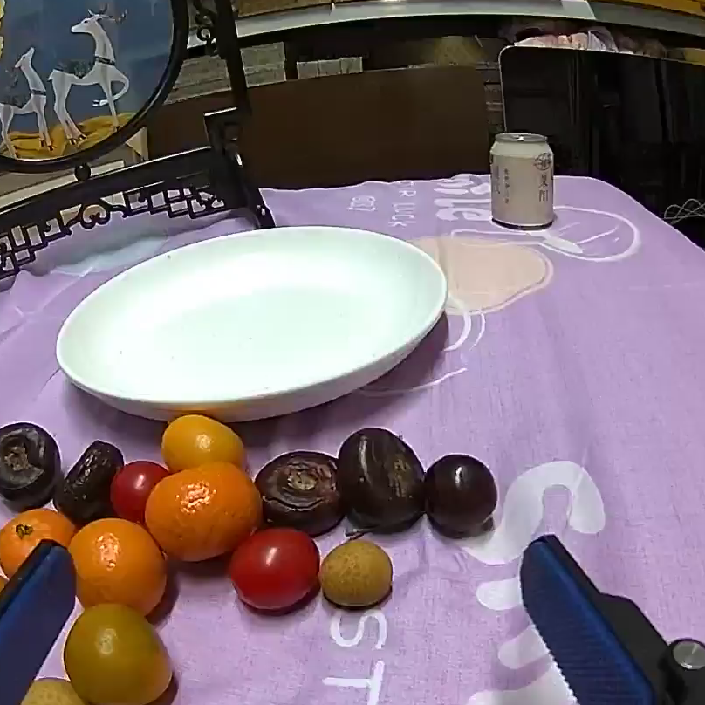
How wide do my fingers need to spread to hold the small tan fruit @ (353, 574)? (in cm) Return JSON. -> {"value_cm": 2.6}
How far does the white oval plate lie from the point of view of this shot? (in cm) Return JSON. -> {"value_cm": 37.3}
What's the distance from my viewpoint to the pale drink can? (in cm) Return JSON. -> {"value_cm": 44.7}
